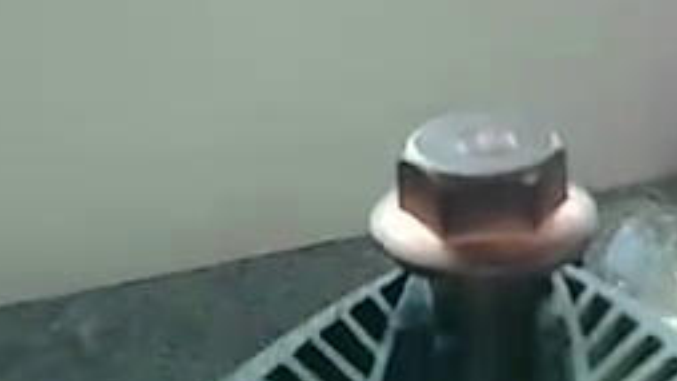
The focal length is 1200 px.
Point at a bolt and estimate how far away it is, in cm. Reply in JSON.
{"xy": [483, 222], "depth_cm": 10.6}
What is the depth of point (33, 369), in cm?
47.4
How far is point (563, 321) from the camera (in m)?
0.110
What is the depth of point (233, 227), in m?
0.552
